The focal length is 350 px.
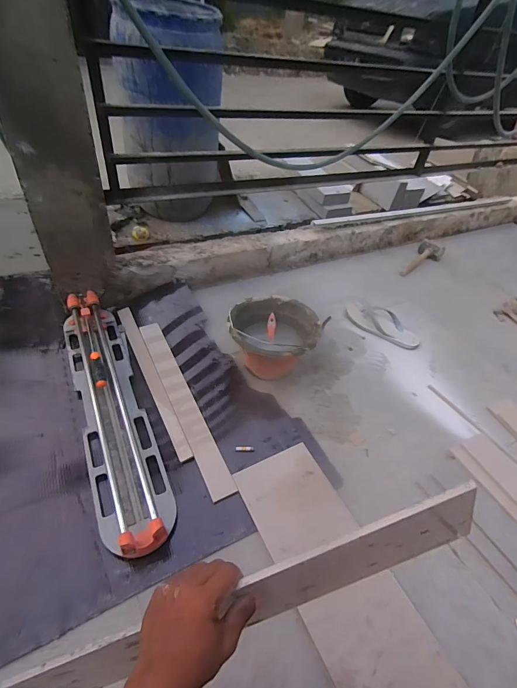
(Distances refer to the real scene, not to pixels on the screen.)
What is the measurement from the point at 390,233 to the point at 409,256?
143mm

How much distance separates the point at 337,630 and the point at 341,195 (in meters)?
2.09

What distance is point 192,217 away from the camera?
2.00m

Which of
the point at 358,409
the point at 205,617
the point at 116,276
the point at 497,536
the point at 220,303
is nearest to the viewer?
the point at 205,617

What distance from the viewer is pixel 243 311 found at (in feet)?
3.28

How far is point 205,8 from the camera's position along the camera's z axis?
4.969ft

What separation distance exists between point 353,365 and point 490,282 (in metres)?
0.87

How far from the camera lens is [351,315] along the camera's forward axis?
1264mm

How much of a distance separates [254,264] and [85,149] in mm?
682

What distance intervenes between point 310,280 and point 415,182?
1647mm

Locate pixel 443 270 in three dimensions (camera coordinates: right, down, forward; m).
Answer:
(0.805, -0.319, 1.526)

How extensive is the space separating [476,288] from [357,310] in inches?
23.05

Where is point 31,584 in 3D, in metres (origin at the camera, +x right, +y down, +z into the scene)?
(-0.399, 0.424, 0.617)

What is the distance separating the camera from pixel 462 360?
117.4 cm

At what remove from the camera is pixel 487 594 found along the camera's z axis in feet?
2.23

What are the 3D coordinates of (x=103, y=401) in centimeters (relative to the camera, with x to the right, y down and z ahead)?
(-37.6, 13.9, 84.9)

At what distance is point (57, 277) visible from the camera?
104.7cm

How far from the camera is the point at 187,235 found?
188.9cm

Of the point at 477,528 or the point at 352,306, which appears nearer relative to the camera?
the point at 477,528

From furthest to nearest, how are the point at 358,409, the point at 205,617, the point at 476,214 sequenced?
the point at 476,214 > the point at 358,409 > the point at 205,617

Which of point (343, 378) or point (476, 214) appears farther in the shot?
point (476, 214)

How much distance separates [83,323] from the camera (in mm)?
1002

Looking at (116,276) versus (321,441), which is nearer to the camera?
(321,441)
